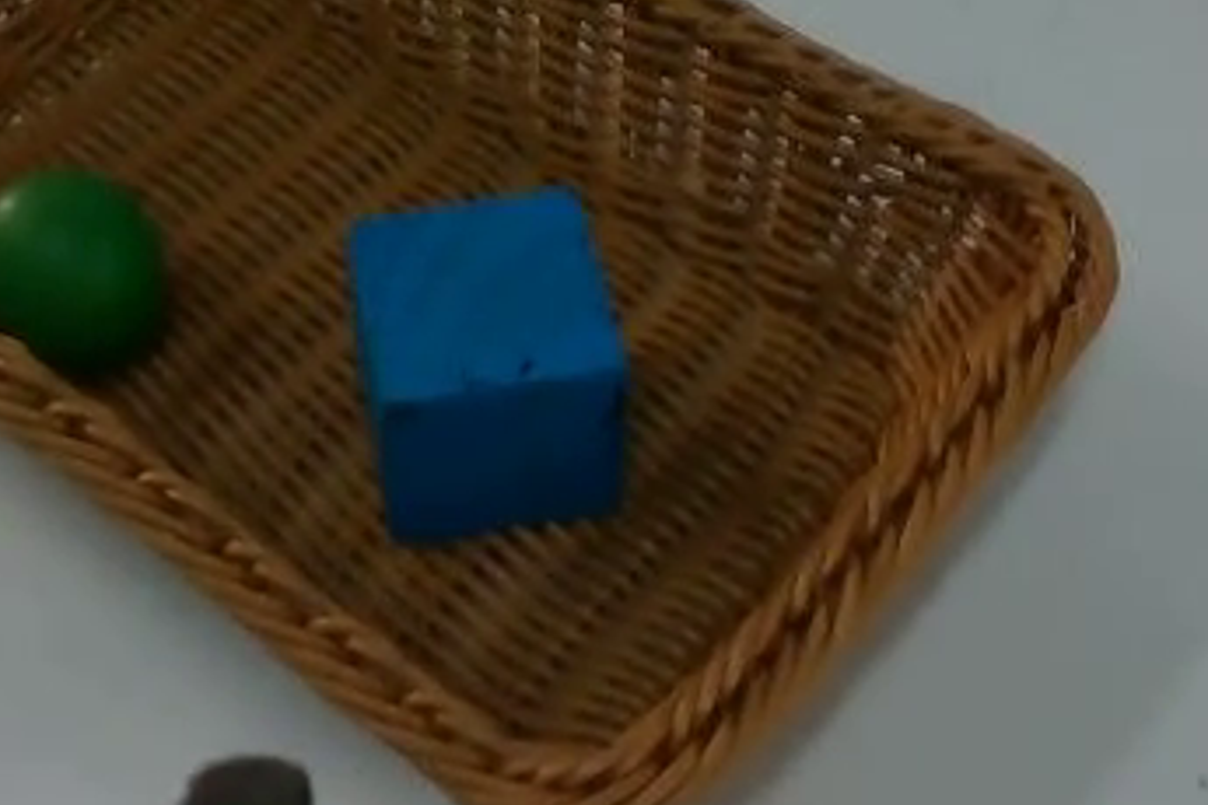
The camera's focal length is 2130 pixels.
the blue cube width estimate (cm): 5.2
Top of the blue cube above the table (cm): 6.5
